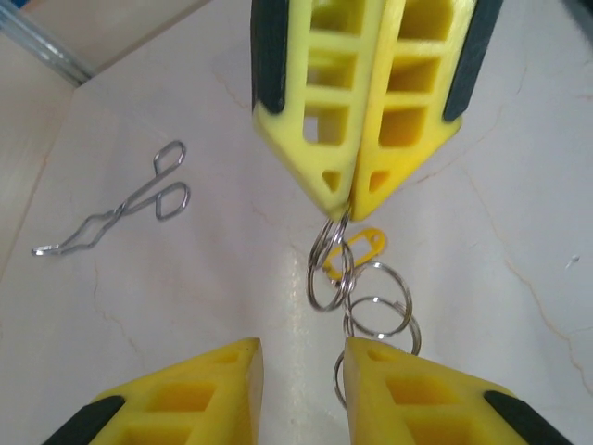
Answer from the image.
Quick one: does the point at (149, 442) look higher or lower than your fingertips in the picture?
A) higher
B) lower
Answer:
B
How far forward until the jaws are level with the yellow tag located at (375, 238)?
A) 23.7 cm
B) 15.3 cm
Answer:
B
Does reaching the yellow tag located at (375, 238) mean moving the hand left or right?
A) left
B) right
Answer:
B
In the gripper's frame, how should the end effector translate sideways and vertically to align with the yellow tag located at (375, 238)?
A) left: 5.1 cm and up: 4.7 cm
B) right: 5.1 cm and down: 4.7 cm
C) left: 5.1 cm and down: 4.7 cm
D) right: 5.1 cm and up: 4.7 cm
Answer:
B
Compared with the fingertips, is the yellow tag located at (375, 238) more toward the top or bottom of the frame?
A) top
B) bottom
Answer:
A
